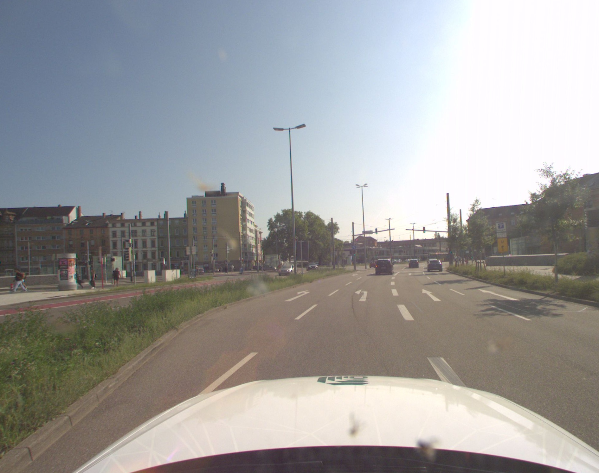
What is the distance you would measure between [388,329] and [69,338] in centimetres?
644

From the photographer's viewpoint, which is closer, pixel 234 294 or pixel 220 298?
pixel 220 298

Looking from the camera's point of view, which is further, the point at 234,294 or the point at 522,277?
the point at 522,277

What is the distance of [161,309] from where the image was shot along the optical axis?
28.3ft

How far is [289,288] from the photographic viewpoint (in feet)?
59.5

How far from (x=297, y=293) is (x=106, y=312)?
8.47m

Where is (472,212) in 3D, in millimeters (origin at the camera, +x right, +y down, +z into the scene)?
(14199, -1981, 23690)

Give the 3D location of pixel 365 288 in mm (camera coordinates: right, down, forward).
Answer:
(3827, 2919, 16980)

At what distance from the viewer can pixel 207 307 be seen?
9776mm

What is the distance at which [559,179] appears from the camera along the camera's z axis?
1224 cm

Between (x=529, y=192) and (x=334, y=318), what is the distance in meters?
10.4

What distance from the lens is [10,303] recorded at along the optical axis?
706 inches

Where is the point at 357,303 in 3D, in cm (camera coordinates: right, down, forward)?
(218, 242, 1090)

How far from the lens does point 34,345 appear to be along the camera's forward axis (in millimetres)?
5372

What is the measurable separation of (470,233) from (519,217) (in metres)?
11.2

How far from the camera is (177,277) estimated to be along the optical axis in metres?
30.2

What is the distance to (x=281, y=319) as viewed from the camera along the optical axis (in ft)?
27.1

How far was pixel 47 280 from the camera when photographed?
46160 mm

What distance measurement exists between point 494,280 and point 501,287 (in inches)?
93.7

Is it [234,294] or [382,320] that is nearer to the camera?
[382,320]

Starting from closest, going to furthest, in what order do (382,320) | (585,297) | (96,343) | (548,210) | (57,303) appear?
(96,343) → (382,320) → (585,297) → (548,210) → (57,303)

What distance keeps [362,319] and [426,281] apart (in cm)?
1487

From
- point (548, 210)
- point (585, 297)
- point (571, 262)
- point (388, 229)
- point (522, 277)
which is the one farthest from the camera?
point (388, 229)
